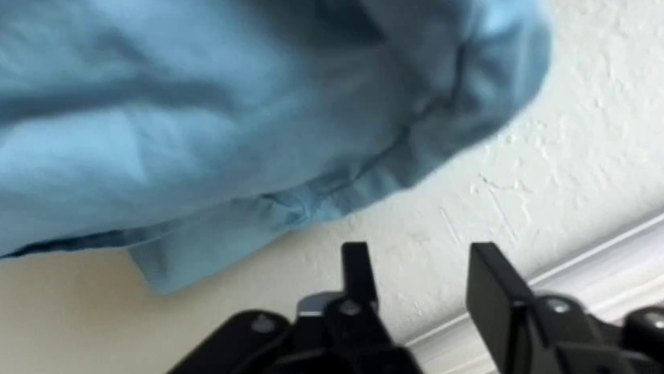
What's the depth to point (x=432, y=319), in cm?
That's 27.7cm.
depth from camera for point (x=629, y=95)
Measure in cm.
22.9cm.
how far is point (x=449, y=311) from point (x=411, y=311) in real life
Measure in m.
My estimate is 0.021m.
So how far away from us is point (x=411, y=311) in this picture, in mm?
That's 285mm.
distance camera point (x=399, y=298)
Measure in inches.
Its depth is about 11.4in.
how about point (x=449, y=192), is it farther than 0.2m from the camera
Yes
